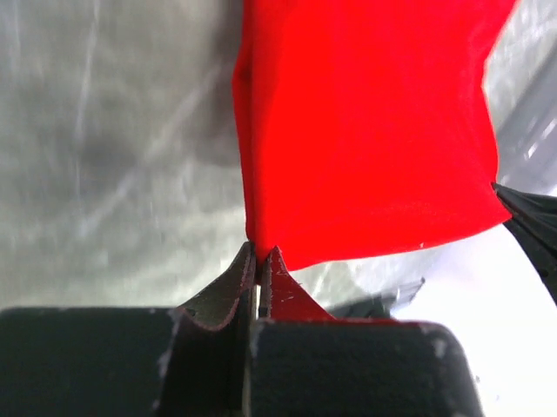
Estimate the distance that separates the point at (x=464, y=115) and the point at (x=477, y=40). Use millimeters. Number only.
64
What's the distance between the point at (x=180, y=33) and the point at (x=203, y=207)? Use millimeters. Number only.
102
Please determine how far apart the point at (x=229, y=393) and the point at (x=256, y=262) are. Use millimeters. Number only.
56
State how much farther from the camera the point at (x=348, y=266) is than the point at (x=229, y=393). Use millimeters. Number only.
377
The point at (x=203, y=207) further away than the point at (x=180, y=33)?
yes
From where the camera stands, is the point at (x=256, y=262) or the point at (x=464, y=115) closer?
point at (x=256, y=262)
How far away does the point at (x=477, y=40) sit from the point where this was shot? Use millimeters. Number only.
287
